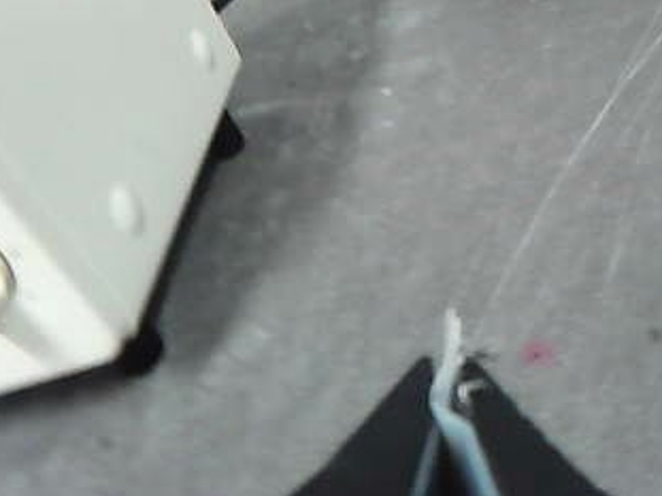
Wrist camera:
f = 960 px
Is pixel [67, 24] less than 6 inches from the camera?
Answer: no
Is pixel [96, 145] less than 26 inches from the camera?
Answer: yes
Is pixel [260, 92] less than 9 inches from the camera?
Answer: no
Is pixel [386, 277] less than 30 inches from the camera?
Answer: yes
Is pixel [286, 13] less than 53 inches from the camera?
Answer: yes
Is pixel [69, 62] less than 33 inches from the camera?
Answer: yes
